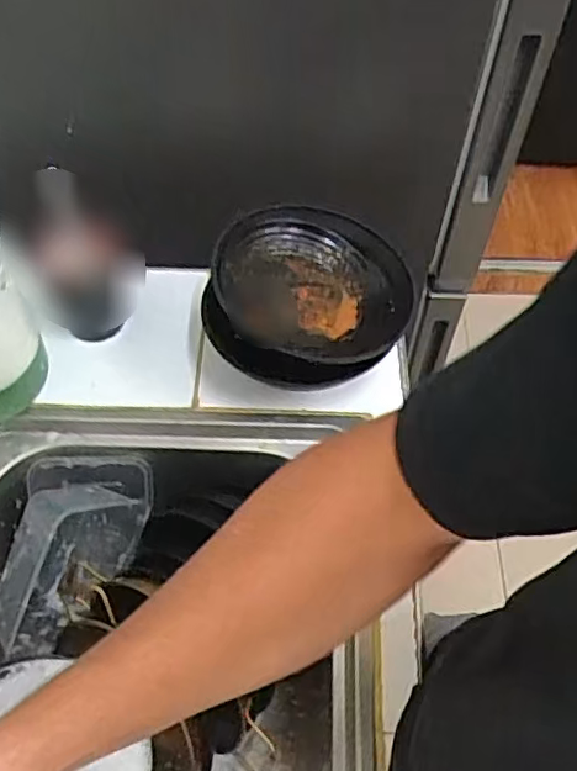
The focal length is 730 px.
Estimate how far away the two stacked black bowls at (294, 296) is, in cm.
63.7
